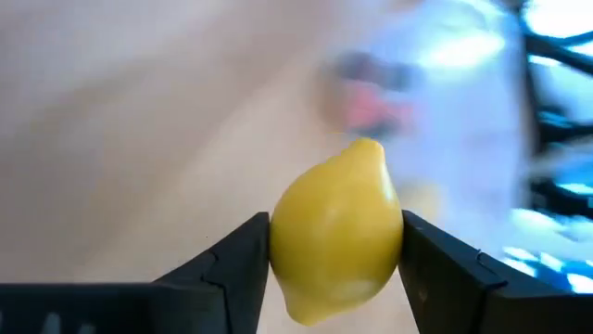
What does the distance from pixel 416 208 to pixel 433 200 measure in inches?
1.51

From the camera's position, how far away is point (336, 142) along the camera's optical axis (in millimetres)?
224

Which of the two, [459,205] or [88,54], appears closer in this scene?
[88,54]

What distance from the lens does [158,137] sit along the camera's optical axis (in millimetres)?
142

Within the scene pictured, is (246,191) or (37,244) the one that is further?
(246,191)

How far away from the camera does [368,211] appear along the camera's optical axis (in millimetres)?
85

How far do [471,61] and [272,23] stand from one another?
331 mm

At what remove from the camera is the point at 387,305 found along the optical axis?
0.274m

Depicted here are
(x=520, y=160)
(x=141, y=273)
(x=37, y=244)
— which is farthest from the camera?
(x=520, y=160)

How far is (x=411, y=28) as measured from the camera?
29.4 cm

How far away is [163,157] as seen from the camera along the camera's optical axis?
143mm

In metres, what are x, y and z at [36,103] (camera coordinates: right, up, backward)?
(-0.100, 0.025, -0.113)

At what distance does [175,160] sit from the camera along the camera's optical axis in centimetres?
14.7

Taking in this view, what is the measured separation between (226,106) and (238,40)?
3.9cm

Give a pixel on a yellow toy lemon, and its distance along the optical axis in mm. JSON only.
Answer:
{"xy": [335, 232], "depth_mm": 84}

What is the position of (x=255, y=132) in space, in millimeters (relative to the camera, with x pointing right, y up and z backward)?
(-26, 22, -177)

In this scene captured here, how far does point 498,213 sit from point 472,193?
0.428 feet

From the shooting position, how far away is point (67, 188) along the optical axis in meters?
0.119
